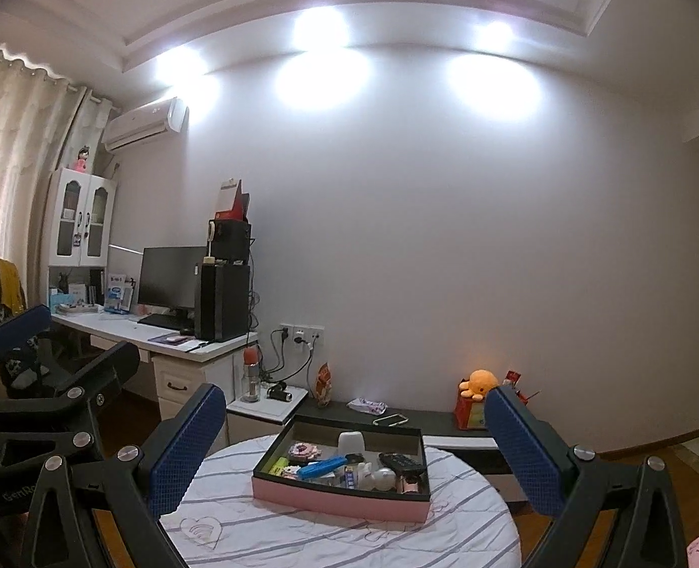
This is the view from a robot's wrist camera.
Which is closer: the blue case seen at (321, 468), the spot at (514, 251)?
the blue case seen at (321, 468)
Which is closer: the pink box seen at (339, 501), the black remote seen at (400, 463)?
the pink box
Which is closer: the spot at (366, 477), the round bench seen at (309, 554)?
the round bench seen at (309, 554)
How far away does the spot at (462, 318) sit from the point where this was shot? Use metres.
1.481m
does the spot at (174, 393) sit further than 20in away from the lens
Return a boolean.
true
